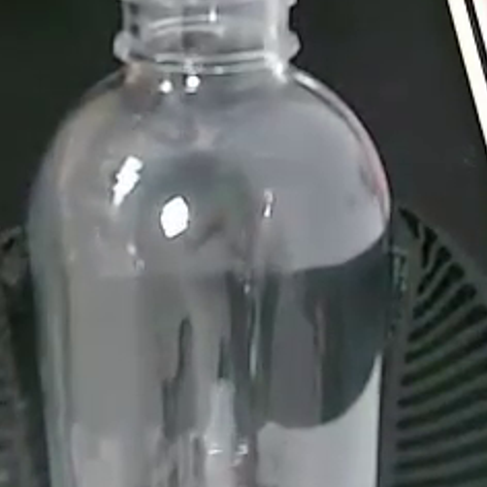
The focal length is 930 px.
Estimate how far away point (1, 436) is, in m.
0.096
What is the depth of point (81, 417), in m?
0.114
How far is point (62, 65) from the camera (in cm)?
21.8
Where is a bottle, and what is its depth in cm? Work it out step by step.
Location: (209, 248)
Opposite edges: (36, 275), (391, 275)
Span in pixels = 391 - 36 = 355 px
Real span ~ 4.4 cm
Distance from the camera = focal length * real span / span in pixels = 930 * 4.4 / 355 = 11.5 cm
